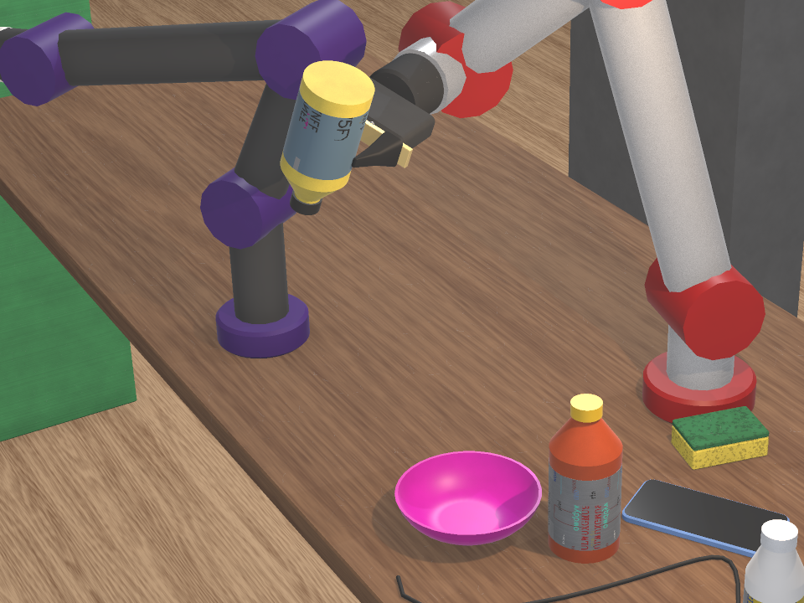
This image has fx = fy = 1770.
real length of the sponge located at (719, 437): 10 cm
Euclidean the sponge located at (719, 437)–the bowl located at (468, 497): 27 cm
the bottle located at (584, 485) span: 17 cm
